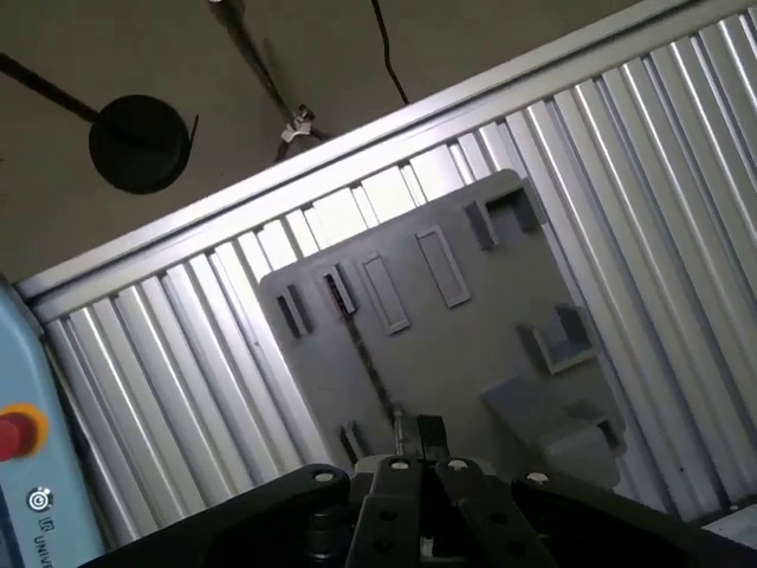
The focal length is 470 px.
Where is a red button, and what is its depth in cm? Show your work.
Location: (17, 426)
Endpoints: (18, 413), (18, 457)
Size in pixels = 457 - 413 = 44 px
True size ~ 2.8 cm
Depth = focal length * true size / size in pixels = 470 * 2.8 / 44 = 29.9 cm
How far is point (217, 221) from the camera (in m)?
0.346
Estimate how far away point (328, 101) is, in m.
1.128
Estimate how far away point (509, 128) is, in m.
0.349
